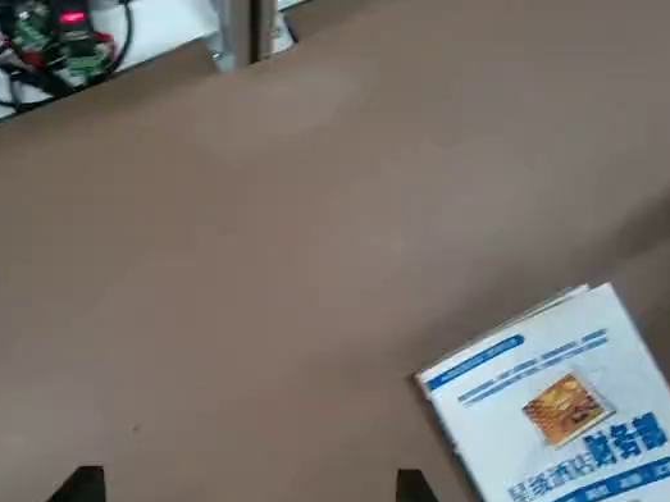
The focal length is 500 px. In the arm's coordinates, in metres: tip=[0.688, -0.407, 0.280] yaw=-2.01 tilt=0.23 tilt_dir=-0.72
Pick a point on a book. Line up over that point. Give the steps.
Book: at (560, 437)
Where the gripper would land: (255, 401)
Error right in the image ~ 0.261 m
Error up in the image ~ -0.030 m
Image right, in the arm's axes = (cos(yaw), sin(yaw)) = (cos(-2.01), sin(-2.01)) = (-0.425, -0.905)
Image up, in the arm's axes = (-sin(yaw), cos(yaw)) = (0.905, -0.425)
Move = error right * image right + error up * image up = 0.261 * (-0.425, -0.905) + (-0.030) * (0.905, -0.425) = (-0.138, -0.223) m
Target = tip + move = (0.688, -0.407) + (-0.138, -0.223) = (0.550, -0.630) m
Distance to move = sqrt((-0.138)**2 + (-0.223)**2) = 0.262 m
Lined up before the move (within 0.02 m)? 0.262 >= 0.02, so no
